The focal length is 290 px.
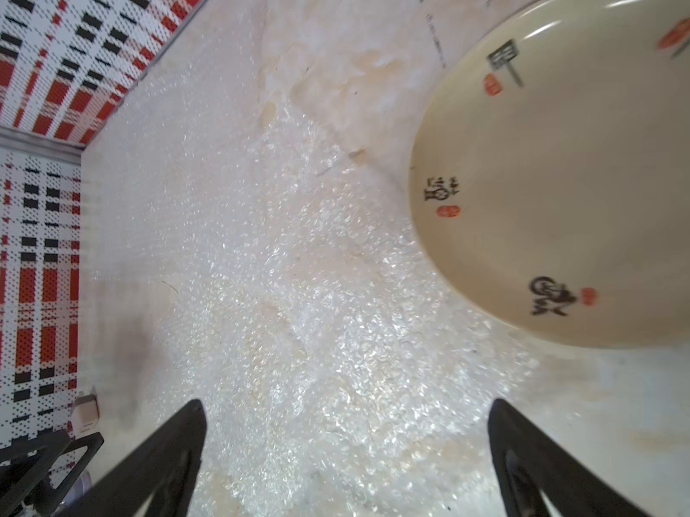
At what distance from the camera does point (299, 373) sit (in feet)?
0.802

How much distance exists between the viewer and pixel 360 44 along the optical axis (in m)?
0.234

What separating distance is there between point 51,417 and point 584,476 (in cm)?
87.4

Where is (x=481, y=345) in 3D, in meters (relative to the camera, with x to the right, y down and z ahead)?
(0.080, 0.048, 0.172)

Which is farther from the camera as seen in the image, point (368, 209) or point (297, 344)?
point (297, 344)

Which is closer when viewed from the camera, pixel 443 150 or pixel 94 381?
pixel 443 150

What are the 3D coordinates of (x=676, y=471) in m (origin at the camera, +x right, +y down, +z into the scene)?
(0.143, 0.086, 0.128)

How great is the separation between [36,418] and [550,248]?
88.5cm

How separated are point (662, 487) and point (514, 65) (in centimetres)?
20.0

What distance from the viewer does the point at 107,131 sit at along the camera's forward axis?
0.542m

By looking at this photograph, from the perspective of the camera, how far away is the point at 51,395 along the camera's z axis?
0.590 m

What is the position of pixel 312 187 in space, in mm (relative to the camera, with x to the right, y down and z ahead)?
(-28, -58, 250)

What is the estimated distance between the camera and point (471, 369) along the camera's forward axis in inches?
6.87

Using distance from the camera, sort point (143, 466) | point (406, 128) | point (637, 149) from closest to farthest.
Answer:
point (143, 466), point (637, 149), point (406, 128)

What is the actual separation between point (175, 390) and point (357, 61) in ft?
1.249

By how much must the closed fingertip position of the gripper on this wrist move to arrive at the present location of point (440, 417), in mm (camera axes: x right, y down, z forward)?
(60, 43, 86)

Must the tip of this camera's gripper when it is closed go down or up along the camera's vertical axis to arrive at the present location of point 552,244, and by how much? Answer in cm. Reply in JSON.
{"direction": "up", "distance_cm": 5.6}

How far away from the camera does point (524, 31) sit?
153 mm

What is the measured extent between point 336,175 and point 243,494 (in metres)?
0.284

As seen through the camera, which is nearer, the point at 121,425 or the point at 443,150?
the point at 443,150

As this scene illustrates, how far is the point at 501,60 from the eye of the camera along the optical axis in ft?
0.526

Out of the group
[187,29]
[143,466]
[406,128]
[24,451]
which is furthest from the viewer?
[187,29]

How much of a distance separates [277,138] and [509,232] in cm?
21.7

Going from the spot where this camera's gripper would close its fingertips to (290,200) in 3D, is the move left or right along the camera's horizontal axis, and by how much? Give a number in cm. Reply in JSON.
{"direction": "left", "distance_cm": 4.8}

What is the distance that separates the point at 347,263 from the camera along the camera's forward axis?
8.89 inches

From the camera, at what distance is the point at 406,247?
20.1 cm

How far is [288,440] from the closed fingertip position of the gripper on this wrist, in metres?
0.182
